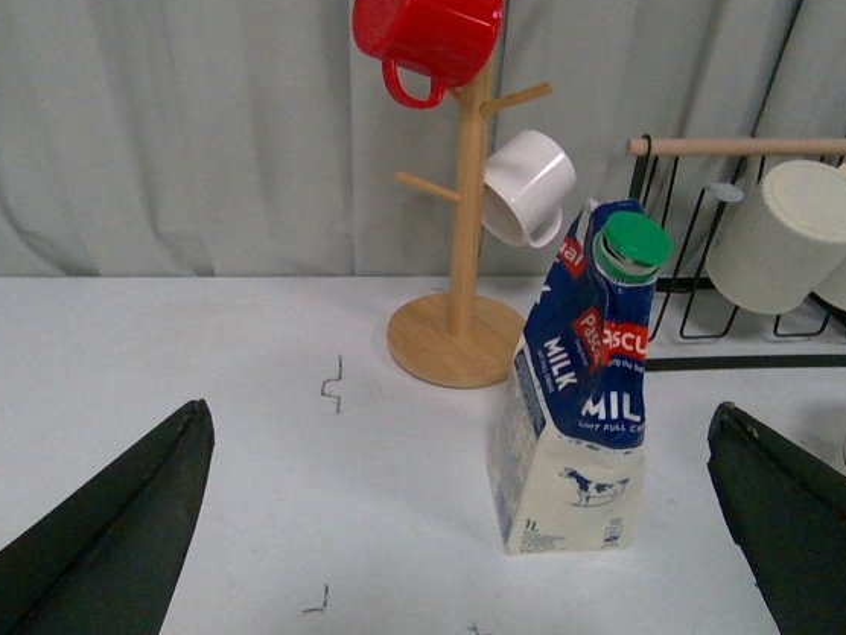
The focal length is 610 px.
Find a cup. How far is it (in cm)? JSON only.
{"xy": [531, 177], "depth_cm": 46.6}
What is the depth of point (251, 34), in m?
0.476
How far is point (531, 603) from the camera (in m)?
0.341
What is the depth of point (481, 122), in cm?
42.8
